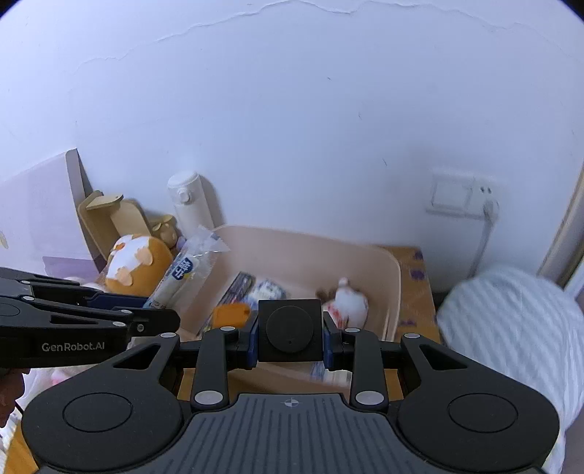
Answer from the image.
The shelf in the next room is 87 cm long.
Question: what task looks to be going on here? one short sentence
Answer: Looks like soft toys are being sorted into or out of an open bin.

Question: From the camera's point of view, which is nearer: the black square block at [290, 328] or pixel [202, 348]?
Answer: pixel [202, 348]

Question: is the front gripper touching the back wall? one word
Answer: No

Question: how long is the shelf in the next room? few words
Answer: 87 cm long

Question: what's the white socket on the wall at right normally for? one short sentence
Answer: It supplies mains power to plugged-in devices.

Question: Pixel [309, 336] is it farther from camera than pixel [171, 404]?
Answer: Yes.

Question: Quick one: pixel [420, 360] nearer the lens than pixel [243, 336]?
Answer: Yes.

